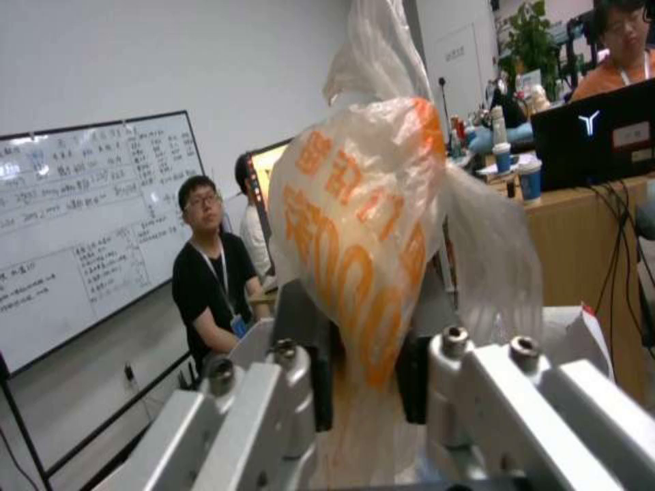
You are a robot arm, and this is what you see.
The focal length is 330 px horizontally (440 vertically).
Operator: Depth of the surface at [116, 239] from the viewer in m?
Robot: around 2.20 m
Operator: Depth of the surface at [175, 266] from the viewer in m?
Robot: around 1.75 m
Operator: Depth of the surface at [252, 127] from the viewer in m?
Robot: around 3.40 m
Operator: Depth of the surface at [223, 78] from the viewer in m?
Robot: around 3.17 m
Operator: Depth of the surface at [547, 127] from the viewer in m?
Robot: around 1.30 m
Operator: Depth of the surface at [41, 397] from the viewer in m?
Robot: around 1.99 m
Operator: Find the distance between the surface at [132, 33] and the camera. (in m)
Robot: around 2.52 m
Operator: How far would I have to move to get from the surface at [132, 33] to the surface at [252, 127] in a straight line in m?
Robot: around 1.18 m
